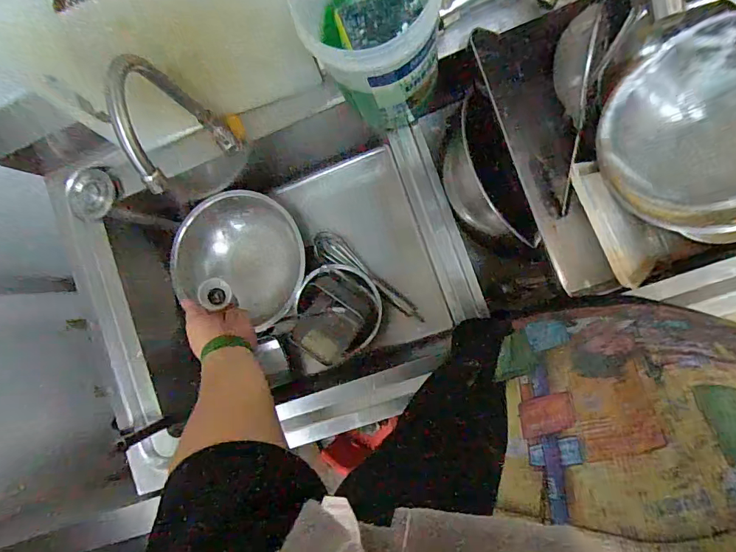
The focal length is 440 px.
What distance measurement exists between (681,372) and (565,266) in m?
0.40

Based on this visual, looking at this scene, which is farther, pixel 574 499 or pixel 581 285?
pixel 581 285

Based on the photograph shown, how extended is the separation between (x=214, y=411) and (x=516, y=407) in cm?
31.9

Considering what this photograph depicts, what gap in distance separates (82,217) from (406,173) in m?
0.55

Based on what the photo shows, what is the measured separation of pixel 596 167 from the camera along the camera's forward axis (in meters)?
0.61

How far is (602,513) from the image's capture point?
8.26 inches

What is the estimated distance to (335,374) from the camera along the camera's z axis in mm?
828

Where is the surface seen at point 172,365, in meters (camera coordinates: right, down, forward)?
(-0.345, 0.159, 0.778)

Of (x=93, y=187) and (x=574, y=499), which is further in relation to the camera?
(x=93, y=187)

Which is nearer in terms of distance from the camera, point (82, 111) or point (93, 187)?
point (82, 111)

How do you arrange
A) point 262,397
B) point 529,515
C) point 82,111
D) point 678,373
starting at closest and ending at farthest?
1. point 529,515
2. point 678,373
3. point 262,397
4. point 82,111

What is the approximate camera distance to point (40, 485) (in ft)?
3.00

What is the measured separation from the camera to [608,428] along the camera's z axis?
0.798ft

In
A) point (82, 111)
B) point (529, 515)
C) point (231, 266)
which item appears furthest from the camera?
point (231, 266)

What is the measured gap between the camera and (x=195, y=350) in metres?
0.62

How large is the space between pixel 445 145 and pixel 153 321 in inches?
23.70

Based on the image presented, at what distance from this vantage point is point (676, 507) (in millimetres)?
196

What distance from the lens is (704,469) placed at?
19.7 cm

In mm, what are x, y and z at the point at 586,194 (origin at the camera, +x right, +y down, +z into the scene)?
(298, -111, 599)

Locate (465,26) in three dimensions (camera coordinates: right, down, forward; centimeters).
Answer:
(14.6, -37.1, 65.5)

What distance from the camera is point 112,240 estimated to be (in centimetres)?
74.1

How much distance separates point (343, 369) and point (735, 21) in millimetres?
722

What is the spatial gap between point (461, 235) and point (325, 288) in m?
0.29
